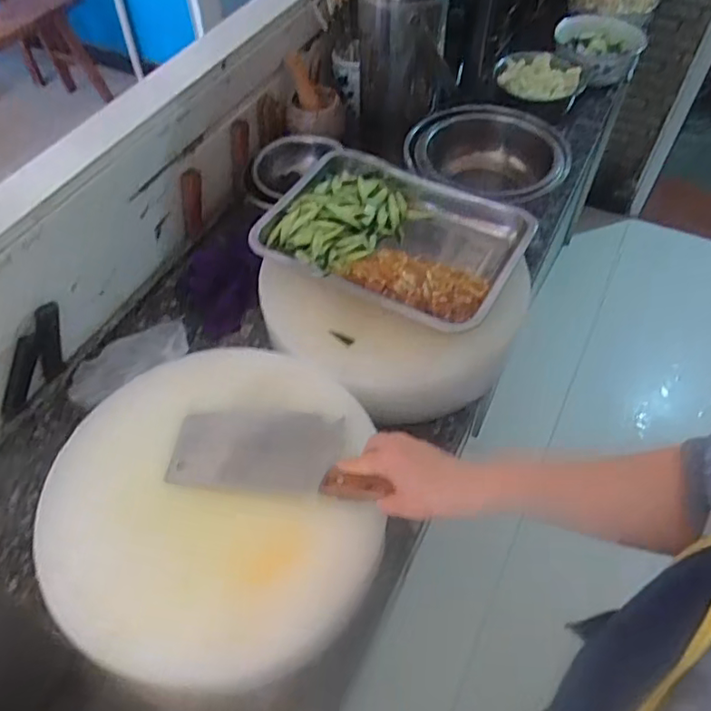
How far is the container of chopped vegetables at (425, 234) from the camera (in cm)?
81.8
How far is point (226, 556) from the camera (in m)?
0.607
